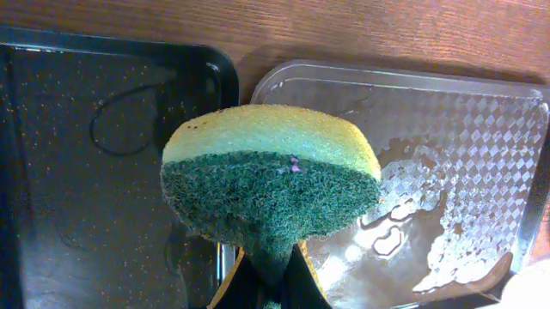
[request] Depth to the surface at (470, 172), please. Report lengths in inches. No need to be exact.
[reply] 13
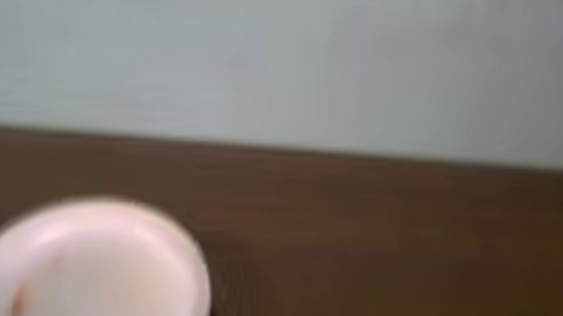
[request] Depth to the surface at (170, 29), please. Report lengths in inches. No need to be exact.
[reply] 24
